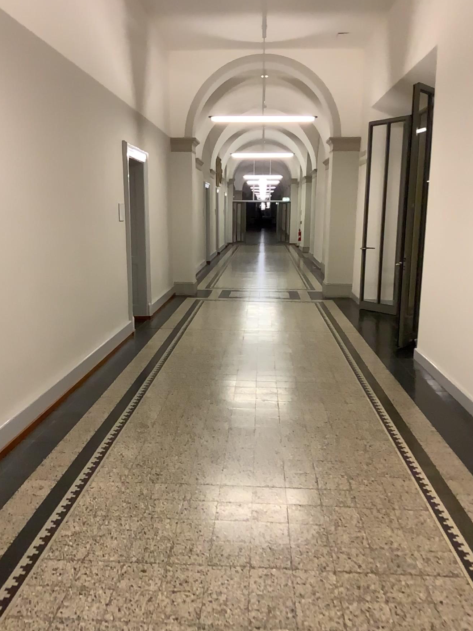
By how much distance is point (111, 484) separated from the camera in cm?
356

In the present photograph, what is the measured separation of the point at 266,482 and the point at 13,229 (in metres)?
2.43

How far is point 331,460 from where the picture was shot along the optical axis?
13.1 feet

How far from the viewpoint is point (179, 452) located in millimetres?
4059

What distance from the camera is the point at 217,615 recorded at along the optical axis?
7.96ft

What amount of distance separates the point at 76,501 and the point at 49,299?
1915 millimetres

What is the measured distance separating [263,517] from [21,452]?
1.88 metres

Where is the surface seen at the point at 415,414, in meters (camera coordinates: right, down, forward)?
(1.45, 0.80, 4.69)

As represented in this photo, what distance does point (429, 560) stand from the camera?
112 inches

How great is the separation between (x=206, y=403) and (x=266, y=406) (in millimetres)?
514

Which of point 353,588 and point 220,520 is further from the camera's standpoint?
point 220,520

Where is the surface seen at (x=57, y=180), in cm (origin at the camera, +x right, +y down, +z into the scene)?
(-151, -114, 484)

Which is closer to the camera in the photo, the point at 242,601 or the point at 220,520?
the point at 242,601

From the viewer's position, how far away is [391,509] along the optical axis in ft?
10.9

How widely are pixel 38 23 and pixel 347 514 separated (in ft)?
13.7

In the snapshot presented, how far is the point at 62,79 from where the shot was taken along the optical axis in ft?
16.2

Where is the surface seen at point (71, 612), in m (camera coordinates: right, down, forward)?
(-0.69, 1.24, 2.43)

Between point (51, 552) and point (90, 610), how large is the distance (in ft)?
1.63

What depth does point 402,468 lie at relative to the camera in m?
3.89

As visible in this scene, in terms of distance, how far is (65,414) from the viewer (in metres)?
4.67
